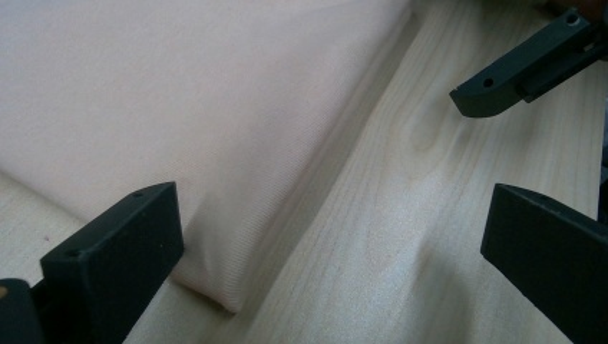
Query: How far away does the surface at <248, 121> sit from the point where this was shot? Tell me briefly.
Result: 0.104 meters from the camera.
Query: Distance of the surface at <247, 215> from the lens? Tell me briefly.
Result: Around 0.089 meters.
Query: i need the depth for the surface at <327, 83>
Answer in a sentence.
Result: The camera is 0.112 meters from the surface at <327, 83>.
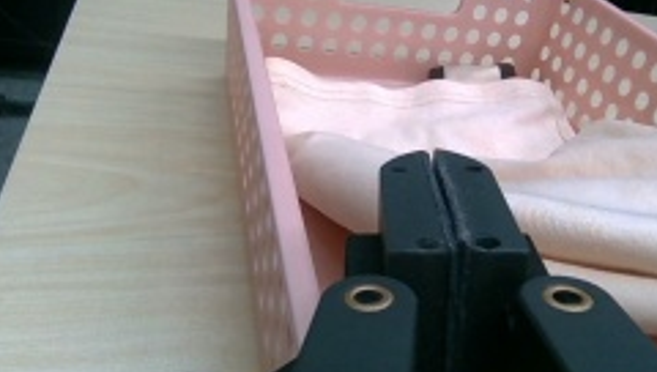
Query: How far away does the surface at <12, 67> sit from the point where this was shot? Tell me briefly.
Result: 1.658 meters from the camera.
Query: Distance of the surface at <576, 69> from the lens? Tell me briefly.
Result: Around 0.335 meters.
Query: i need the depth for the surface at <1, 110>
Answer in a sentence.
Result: The camera is 1.535 meters from the surface at <1, 110>.
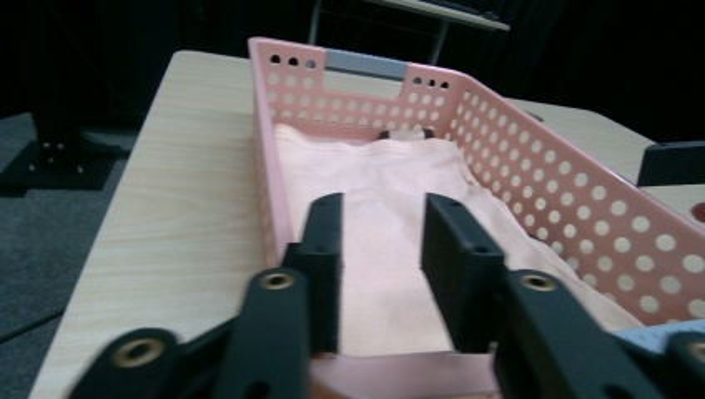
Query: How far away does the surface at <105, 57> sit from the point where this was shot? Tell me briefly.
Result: 1.278 meters from the camera.
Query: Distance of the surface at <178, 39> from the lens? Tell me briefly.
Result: Around 1.410 meters.
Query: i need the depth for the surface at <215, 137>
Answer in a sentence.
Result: The camera is 0.315 meters from the surface at <215, 137>.
